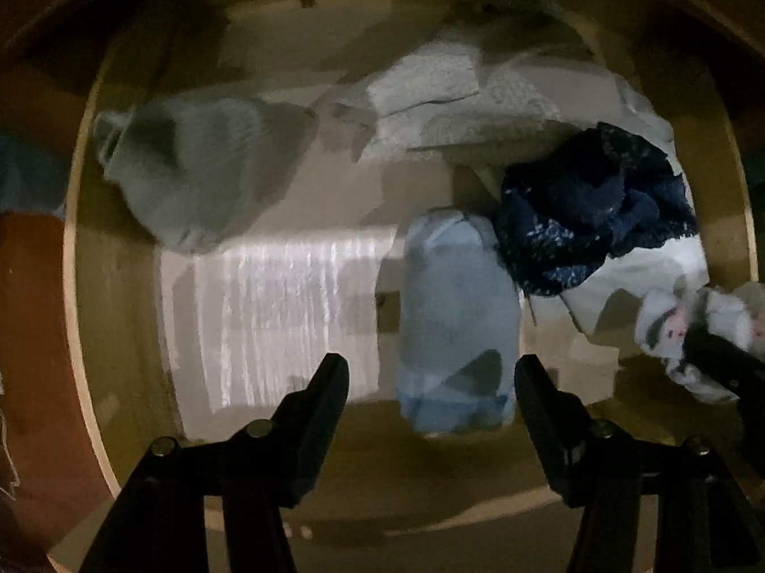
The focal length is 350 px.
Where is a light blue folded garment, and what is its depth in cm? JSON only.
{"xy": [459, 328], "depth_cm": 14.1}
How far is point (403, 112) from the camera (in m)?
0.14
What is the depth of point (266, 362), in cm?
16.6
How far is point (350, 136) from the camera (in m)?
0.18
